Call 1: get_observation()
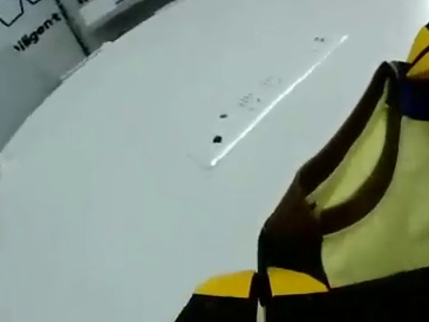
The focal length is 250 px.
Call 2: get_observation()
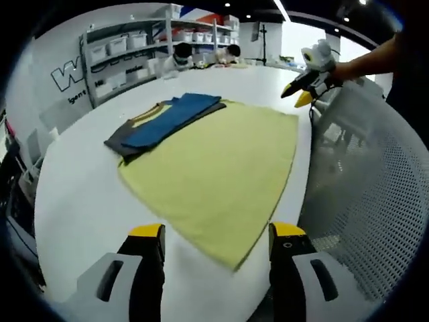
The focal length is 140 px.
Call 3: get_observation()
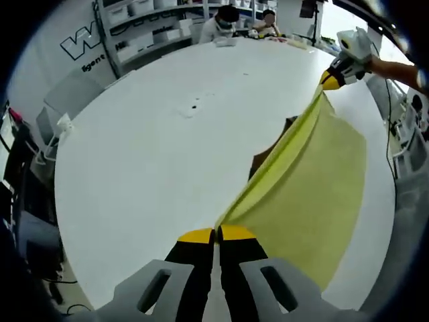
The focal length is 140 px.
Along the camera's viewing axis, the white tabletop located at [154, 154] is 0.24 m out.
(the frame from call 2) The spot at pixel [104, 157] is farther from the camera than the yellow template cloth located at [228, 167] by 0.04 m.
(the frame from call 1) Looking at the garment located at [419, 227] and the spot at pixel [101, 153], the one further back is the spot at pixel [101, 153].
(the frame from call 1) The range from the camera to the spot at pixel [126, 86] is 0.40 m.
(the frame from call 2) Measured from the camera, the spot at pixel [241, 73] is 0.86 m away.
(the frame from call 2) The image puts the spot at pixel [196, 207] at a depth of 0.16 m.
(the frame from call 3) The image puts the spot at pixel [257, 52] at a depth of 0.57 m.
